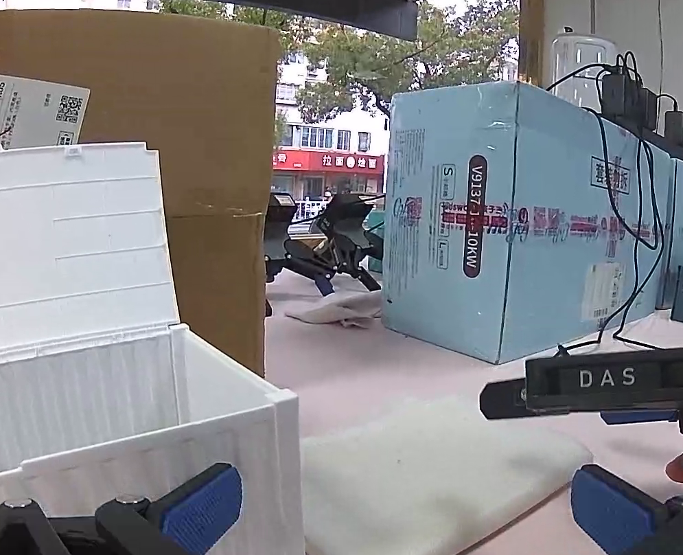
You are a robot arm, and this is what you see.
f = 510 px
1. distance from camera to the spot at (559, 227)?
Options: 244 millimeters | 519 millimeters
519 millimeters
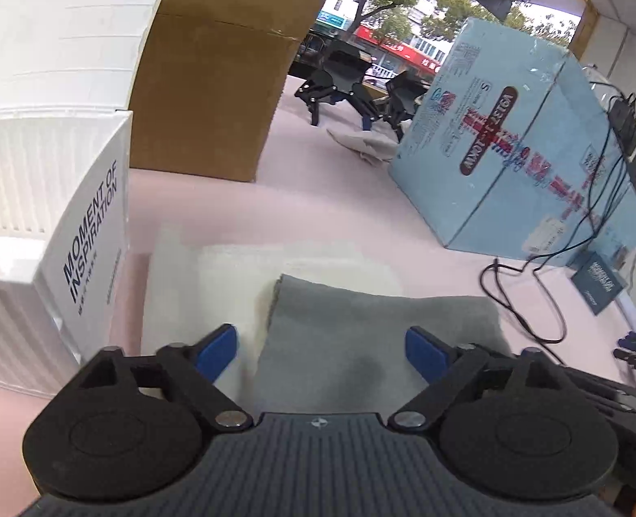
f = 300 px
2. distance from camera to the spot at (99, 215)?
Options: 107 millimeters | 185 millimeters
107 millimeters
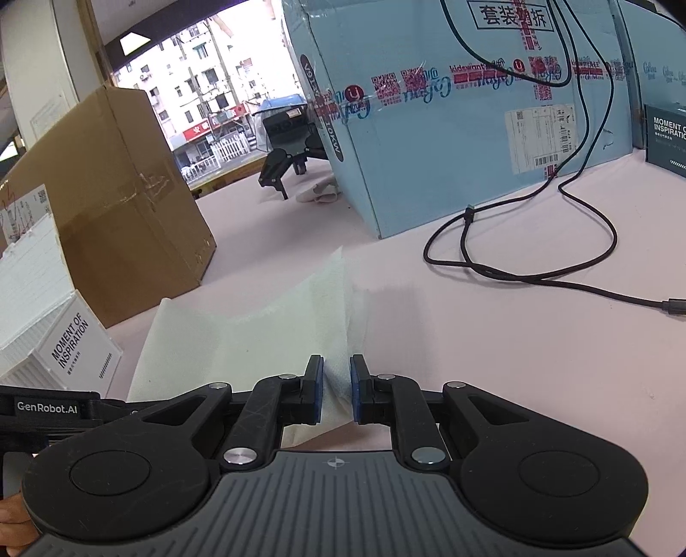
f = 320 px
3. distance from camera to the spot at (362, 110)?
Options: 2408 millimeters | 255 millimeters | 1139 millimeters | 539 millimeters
255 millimeters
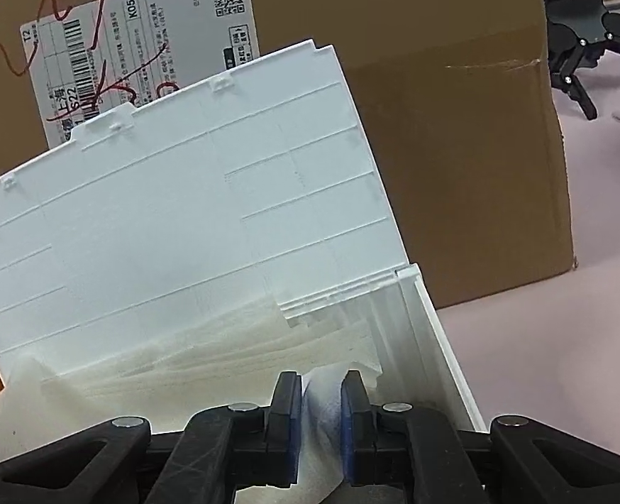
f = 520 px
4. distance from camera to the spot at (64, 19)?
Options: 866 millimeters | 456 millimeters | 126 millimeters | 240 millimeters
240 millimeters
